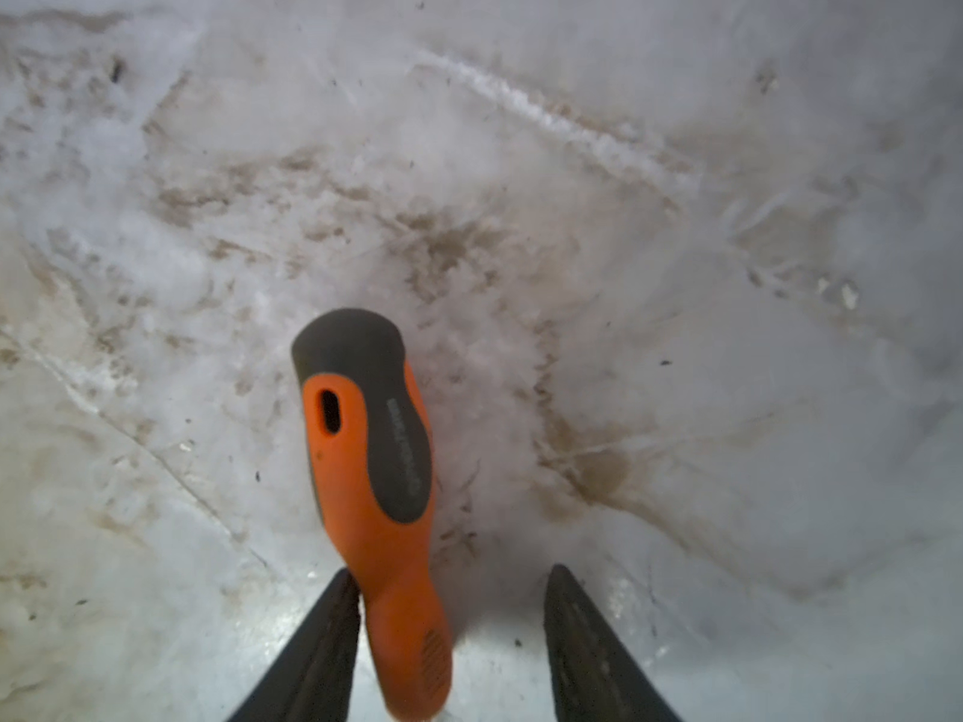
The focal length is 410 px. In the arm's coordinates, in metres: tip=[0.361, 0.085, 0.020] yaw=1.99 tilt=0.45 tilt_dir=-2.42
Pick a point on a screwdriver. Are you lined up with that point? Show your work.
Screwdriver: pixel (367, 425)
Where the gripper would land: (451, 576)
Offset right in the picture: about -0.011 m
Offset up in the picture: about 0.039 m
Picture right, in the arm's axes = (cos(yaw), sin(yaw)) = (cos(1.99), sin(1.99)) = (-0.407, 0.913)
Picture up, in the arm's axes = (-sin(yaw), cos(yaw)) = (-0.913, -0.407)
Move = offset right * picture right + offset up * picture up = -0.011 * (-0.407, 0.913) + 0.039 * (-0.913, -0.407) = (-0.031, -0.026) m
Target = tip + move = (0.361, 0.085) + (-0.031, -0.026) = (0.330, 0.059) m
Length of the move = sqrt((-0.031)^2 + (-0.026)^2) = 0.040 m
Lined up (within 0.02 m)? 0.040 >= 0.02, so no
